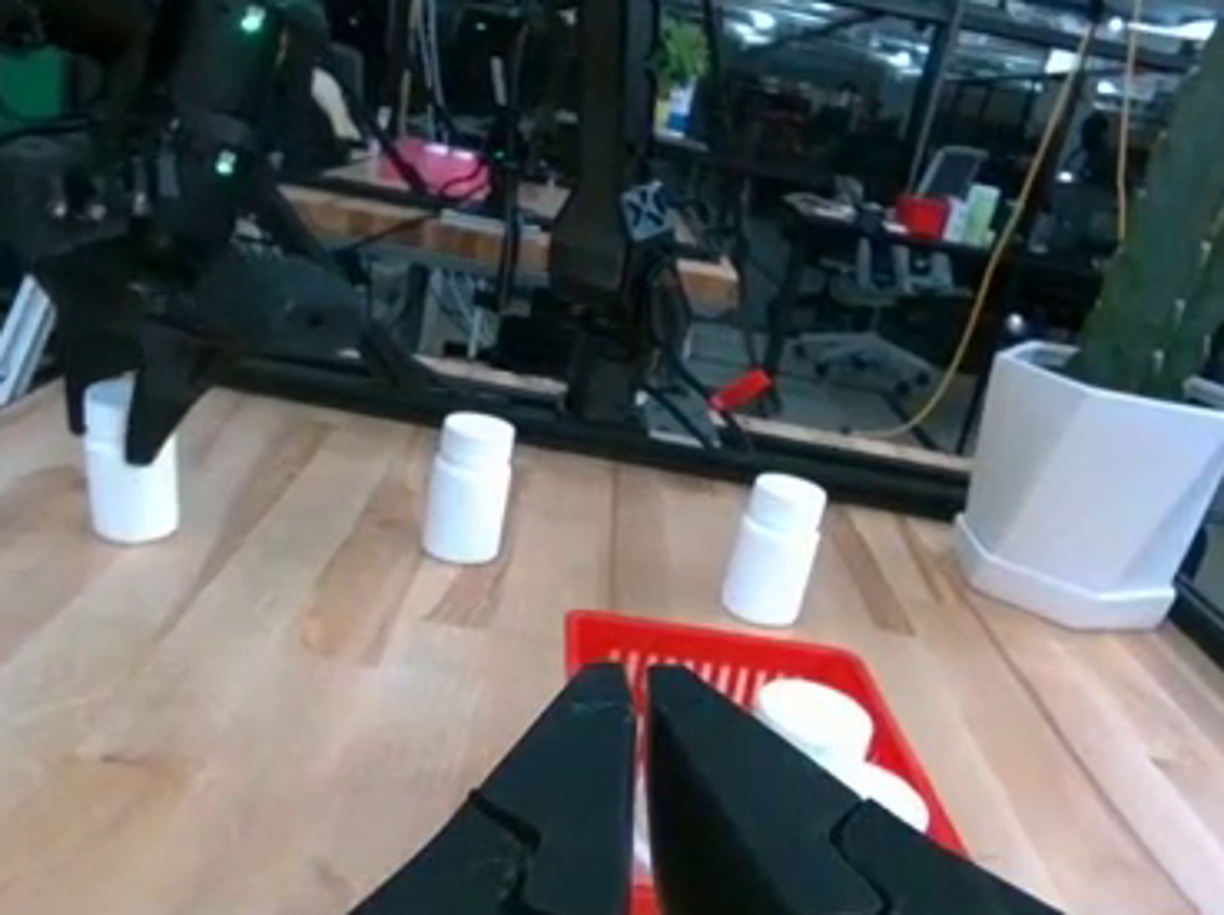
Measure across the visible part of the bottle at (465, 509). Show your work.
True span: about 7.7 cm
Opposite edges: (458, 563), (480, 415)
Apparent span = sqrt((480 - 458)^2 + (563 - 415)^2) = 150 px
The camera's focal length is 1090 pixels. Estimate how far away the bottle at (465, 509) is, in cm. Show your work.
Distance = focal length * true span / apparent span = 1090 * 7.7 / 150 = 56.0 cm
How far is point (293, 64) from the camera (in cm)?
45.0
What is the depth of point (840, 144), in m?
3.89
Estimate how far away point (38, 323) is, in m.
0.69
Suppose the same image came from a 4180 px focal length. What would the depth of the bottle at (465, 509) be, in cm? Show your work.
Distance = focal length * true span / apparent span = 4180 * 7.7 / 150 = 214.6 cm
